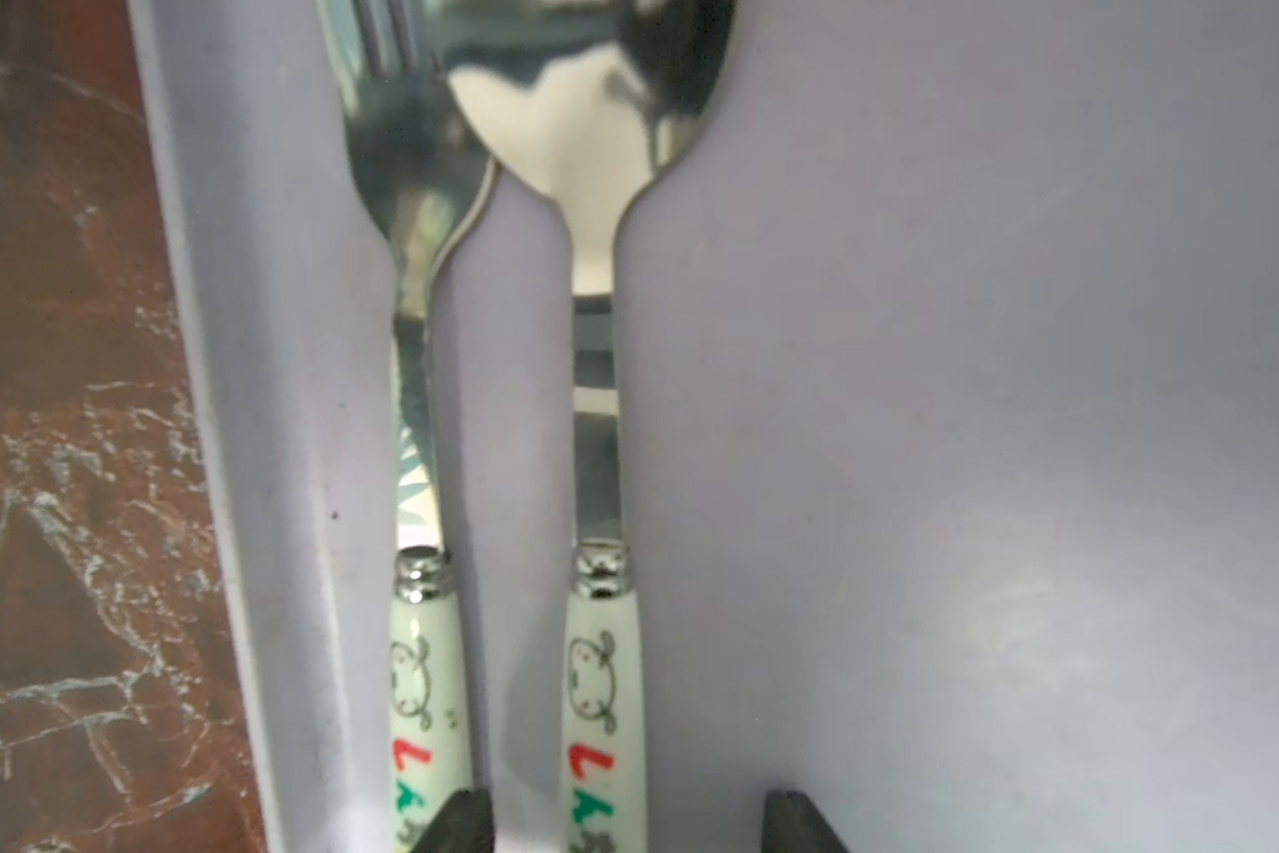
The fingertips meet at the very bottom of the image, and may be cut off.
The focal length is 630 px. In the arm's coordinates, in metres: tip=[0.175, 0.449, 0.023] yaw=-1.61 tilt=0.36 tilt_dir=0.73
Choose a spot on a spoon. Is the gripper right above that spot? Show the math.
Spoon: at (579, 16)
Going straight down, the gripper lands at: (628, 825)
Gap right in the picture ~ -0.006 m
Gap up in the picture ~ 0.103 m
Picture right, in the arm's axes = (cos(yaw), sin(yaw)) = (cos(-1.61), sin(-1.61)) = (-0.039, -0.999)
Picture up, in the arm's axes = (-sin(yaw), cos(yaw)) = (0.999, -0.039)
Move = gap right * picture right + gap up * picture up = -0.006 * (-0.039, -0.999) + 0.103 * (0.999, -0.039) = (0.103, 0.002) m
Goal = tip + move = (0.175, 0.449) + (0.103, 0.002) = (0.278, 0.451) m
Length of the move = sqrt(0.103**2 + 0.002**2) = 0.103 m
Lined up (within 0.02 m)? 0.103 >= 0.02, so no
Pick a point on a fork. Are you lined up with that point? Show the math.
Fork: at (425, 170)
Going straight down, the gripper lands at: (628, 825)
Gap right in the picture ~ -0.028 m
Gap up in the picture ~ 0.088 m
Picture right, in the arm's axes = (cos(yaw), sin(yaw)) = (cos(-1.61), sin(-1.61)) = (-0.039, -0.999)
Picture up, in the arm's axes = (-sin(yaw), cos(yaw)) = (0.999, -0.039)
Move = gap right * picture right + gap up * picture up = -0.028 * (-0.039, -0.999) + 0.088 * (0.999, -0.039) = (0.089, 0.025) m
Goal = tip + move = (0.175, 0.449) + (0.089, 0.025) = (0.264, 0.474) m
Length of the move = sqrt(0.089**2 + 0.025**2) = 0.092 m
Lined up (within 0.02 m)? 0.092 >= 0.02, so no
